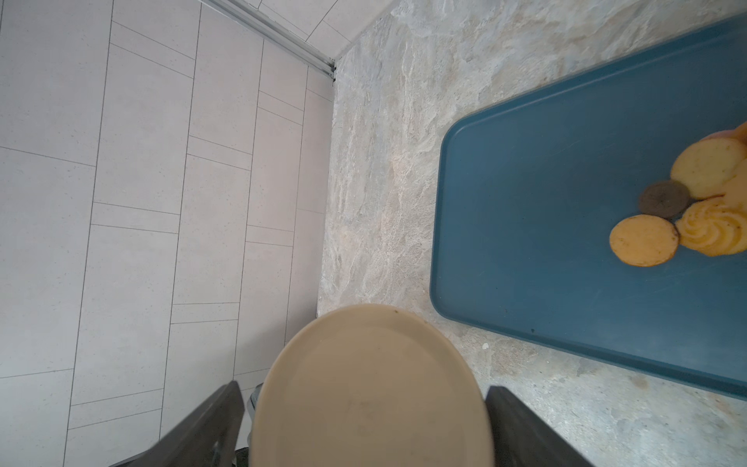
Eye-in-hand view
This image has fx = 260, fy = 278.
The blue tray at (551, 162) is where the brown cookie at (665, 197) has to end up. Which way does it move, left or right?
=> Left
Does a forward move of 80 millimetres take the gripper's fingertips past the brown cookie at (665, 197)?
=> No
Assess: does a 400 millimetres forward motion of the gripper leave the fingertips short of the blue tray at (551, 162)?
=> No
